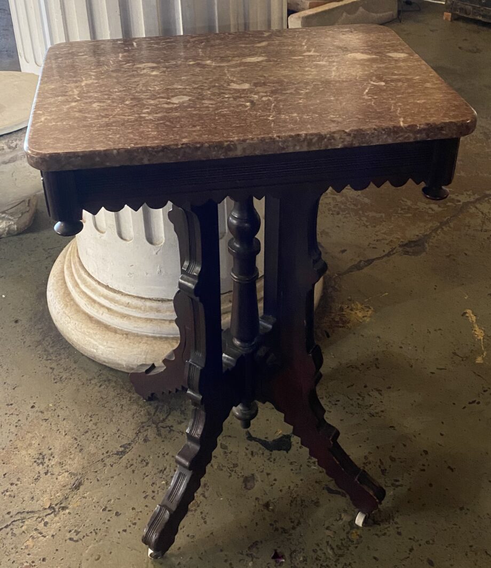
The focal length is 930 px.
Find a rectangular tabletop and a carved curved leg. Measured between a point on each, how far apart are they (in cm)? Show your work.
Rectangular tabletop: pixel (237, 96), depth: about 147.4 cm
Carved curved leg: pixel (196, 366), depth: about 168.0 cm
Difference across the image: about 45.1 cm
Depth difference = 168.0 - 147.4 = 20.6 cm
Distance = sqrt(difference across the image^2 + depth difference^2) = sqrt(45.1^2 + 20.6^2) = 49.6 cm
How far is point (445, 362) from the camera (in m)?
2.210
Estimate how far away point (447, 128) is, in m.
1.383
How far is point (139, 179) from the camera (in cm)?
138.9
